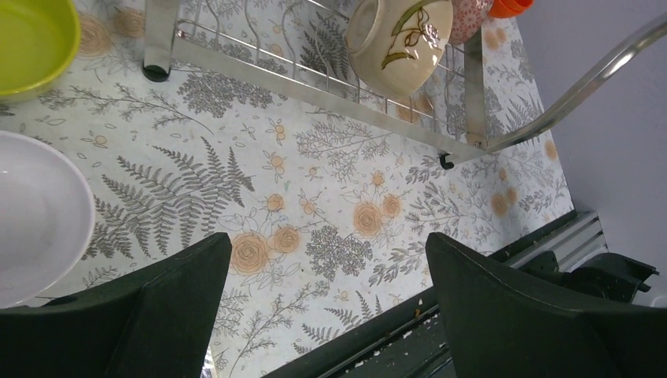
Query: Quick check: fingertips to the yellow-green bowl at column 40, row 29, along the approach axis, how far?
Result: ~18.4 centimeters
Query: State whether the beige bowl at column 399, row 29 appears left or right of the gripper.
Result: right
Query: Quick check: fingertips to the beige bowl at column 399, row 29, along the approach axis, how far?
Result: ~22.3 centimeters
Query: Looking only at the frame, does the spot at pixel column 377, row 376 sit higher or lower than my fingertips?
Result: lower
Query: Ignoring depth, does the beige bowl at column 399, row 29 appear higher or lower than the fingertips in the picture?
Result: higher
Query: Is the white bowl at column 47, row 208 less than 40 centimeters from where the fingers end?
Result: yep
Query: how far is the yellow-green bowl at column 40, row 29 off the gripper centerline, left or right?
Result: 22.8 centimeters left
